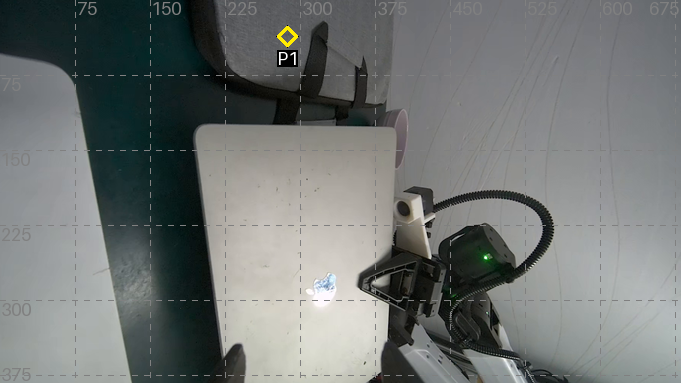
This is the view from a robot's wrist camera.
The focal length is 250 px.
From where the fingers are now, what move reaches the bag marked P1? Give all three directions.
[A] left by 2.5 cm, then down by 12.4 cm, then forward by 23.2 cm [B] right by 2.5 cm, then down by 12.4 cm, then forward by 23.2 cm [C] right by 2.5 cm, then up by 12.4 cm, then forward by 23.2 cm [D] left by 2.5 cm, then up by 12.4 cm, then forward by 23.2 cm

[D] left by 2.5 cm, then up by 12.4 cm, then forward by 23.2 cm

